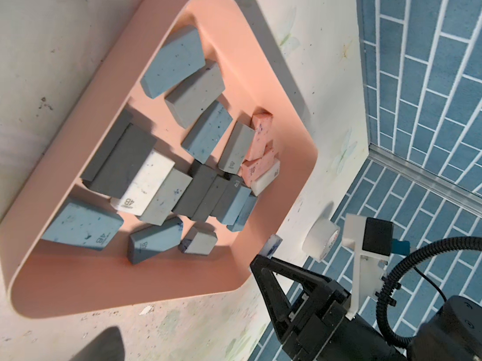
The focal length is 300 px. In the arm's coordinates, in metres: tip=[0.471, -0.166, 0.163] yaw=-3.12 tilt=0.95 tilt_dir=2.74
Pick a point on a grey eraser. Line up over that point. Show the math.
Grey eraser: at (200, 89)
Where the gripper would land: (68, 149)
Offset right in the picture: about 0.089 m
Offset up in the picture: about -0.014 m, ignoring height (the point only appears above the landing spot because of the viewpoint)
Picture right, in the arm's axes = (cos(yaw), sin(yaw)) = (cos(-3.12), sin(-3.12)) = (-1.000, -0.022)
Picture up, in the arm's axes = (-sin(yaw), cos(yaw)) = (0.022, -1.000)
Move = offset right * picture right + offset up * picture up = 0.089 * (-1.000, -0.022) + (-0.014) * (0.022, -1.000) = (-0.089, 0.012) m
Goal = tip + move = (0.471, -0.166) + (-0.089, 0.012) = (0.382, -0.154) m
Length of the move = sqrt((-0.089)^2 + 0.012^2) = 0.090 m
Already lined up (within 0.02 m)? 0.090 >= 0.02, so no
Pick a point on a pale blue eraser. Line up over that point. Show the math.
Pale blue eraser: at (209, 129)
Where the gripper would land: (68, 149)
Offset right in the picture: about 0.090 m
Offset up in the picture: about -0.050 m, ignoring height (the point only appears above the landing spot because of the viewpoint)
Picture right, in the arm's axes = (cos(yaw), sin(yaw)) = (cos(-3.12), sin(-3.12)) = (-1.000, -0.022)
Picture up, in the arm's axes = (-sin(yaw), cos(yaw)) = (0.022, -1.000)
Move = offset right * picture right + offset up * picture up = 0.090 * (-1.000, -0.022) + (-0.050) * (0.022, -1.000) = (-0.091, 0.048) m
Goal = tip + move = (0.471, -0.166) + (-0.091, 0.048) = (0.380, -0.118) m
Length of the move = sqrt((-0.091)^2 + 0.048^2) = 0.103 m
Already lined up (within 0.02 m)? 0.103 >= 0.02, so no
